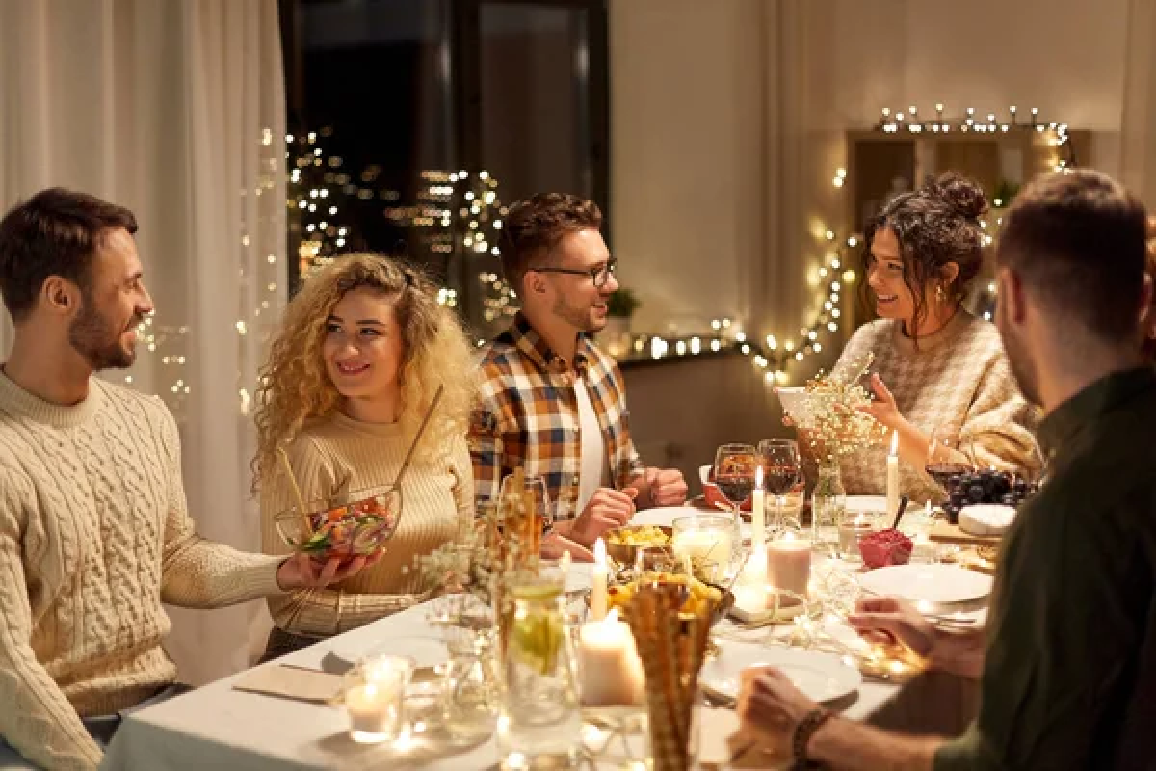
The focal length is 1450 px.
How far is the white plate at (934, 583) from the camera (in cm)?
237.1
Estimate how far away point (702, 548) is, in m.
2.457
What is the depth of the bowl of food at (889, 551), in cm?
257.0
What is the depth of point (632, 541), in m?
2.537
